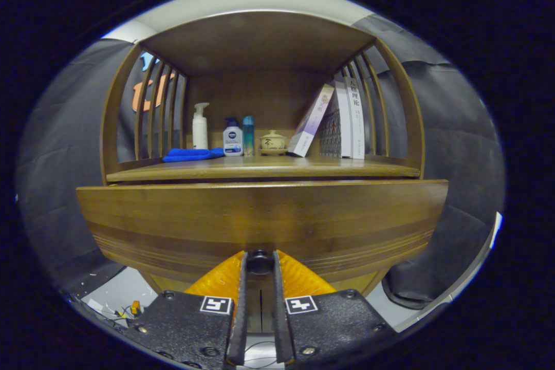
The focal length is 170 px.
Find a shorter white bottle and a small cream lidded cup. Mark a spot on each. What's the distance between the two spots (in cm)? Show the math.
Shorter white bottle: pixel (233, 137), depth ≈ 48.0 cm
Small cream lidded cup: pixel (273, 142), depth ≈ 44.1 cm
Gap across the image ≈ 12.2 cm
Depth gap = 48.0 - 44.1 = 3.9 cm
Straight-line distance = √(gap across the image² + depth gap²) = √(12.2² + 3.9²) = 12.8 cm
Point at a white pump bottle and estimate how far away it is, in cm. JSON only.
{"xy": [200, 128], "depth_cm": 43.6}
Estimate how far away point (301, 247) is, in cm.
14.8
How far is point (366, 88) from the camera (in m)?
0.27
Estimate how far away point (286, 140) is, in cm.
50.8
